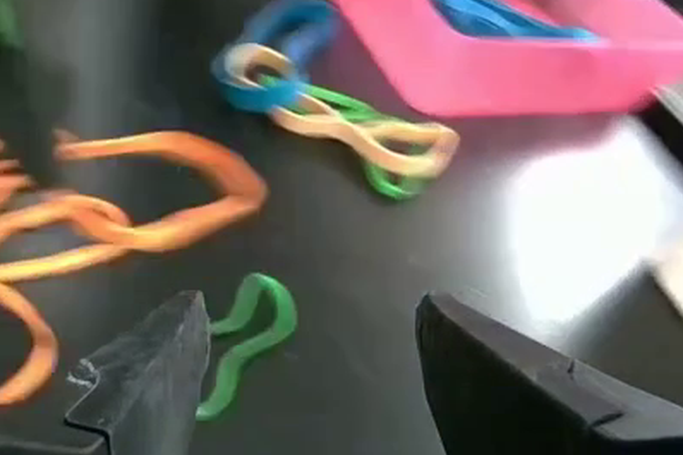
### Which direction, up or down in its own view, must the hand go to point right at the magenta basket at column 460, row 74?
Needs to go up.

### Is the target, the magenta basket at column 460, row 74, left or right of where the fingers are?
Right, judging by the image.

### What depth does the camera see the magenta basket at column 460, row 74 at?
Roughly 36.4 centimetres.

